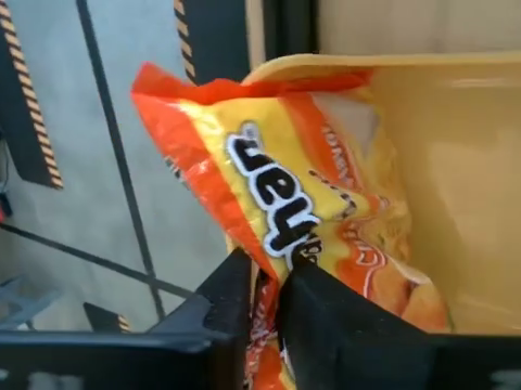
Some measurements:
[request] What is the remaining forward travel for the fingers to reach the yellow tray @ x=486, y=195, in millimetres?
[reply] 46 millimetres
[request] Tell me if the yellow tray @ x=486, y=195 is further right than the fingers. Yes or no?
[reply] yes
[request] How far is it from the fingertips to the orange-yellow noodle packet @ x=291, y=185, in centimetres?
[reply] 3 centimetres
